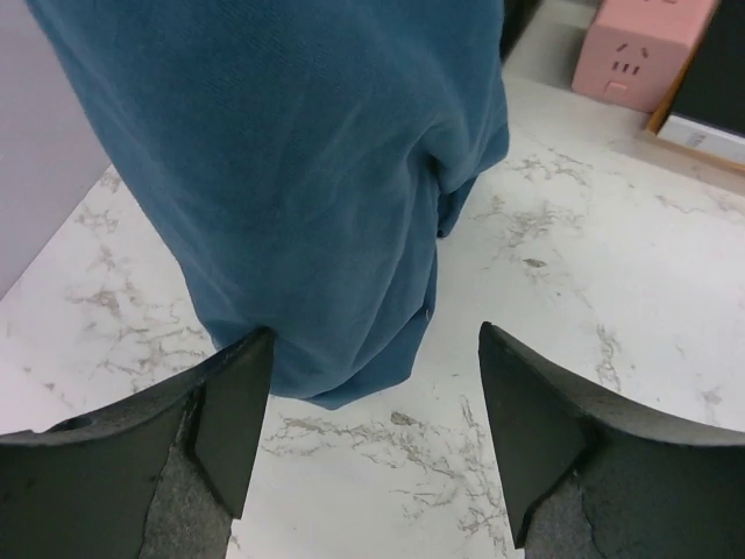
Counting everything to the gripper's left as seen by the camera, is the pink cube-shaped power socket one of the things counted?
no
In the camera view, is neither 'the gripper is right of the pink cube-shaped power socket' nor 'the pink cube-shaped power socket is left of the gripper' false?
no
